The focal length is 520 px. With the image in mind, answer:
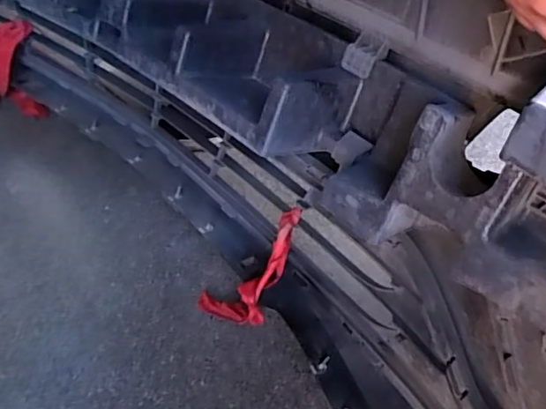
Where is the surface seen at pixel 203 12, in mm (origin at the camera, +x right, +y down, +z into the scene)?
(-87, -240, 663)

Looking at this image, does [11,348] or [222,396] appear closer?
[222,396]

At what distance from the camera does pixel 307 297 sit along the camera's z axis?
1.984ft

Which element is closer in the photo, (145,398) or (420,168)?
(420,168)

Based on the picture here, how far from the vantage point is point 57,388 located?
2.016 feet

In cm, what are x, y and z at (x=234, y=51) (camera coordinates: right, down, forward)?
(-4.4, -17.5, 60.3)

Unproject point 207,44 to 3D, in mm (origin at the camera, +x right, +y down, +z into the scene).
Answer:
(-70, -173, 571)

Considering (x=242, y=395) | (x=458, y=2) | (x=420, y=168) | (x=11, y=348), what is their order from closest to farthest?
(x=420, y=168) → (x=458, y=2) → (x=242, y=395) → (x=11, y=348)

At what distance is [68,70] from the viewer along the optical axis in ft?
2.702

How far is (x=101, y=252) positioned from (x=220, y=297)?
0.179 metres

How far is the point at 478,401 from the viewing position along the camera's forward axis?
43.3 cm

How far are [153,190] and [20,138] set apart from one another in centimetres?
27.0

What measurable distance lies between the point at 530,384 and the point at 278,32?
17.49 inches

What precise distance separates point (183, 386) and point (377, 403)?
0.219m

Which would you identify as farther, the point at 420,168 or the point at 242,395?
the point at 242,395

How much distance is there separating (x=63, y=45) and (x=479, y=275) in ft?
2.300

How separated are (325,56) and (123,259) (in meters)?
0.376

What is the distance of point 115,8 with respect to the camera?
60.5 centimetres

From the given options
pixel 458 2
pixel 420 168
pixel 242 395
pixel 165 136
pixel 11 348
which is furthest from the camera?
pixel 165 136

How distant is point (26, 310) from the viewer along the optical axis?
26.91 inches

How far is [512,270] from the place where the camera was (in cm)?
33.9

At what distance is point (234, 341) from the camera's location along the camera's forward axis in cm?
62.7

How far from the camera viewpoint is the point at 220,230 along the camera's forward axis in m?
0.682
